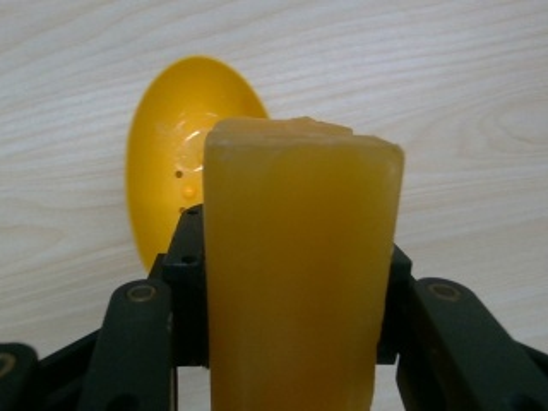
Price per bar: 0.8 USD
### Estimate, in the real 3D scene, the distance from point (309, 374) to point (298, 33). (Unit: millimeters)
About 210 millimetres

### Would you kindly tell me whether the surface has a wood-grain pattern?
Yes, it does.

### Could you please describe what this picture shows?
A black gripper holds a translucent amber-yellow block above a pale wood-grain surface, with a shallow yellow oval dish lying behind it.

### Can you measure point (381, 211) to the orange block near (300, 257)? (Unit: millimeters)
About 17 millimetres

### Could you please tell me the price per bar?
0.8 USD

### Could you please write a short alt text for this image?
Black gripper holding an amber-coloured block near a yellow oval dish.

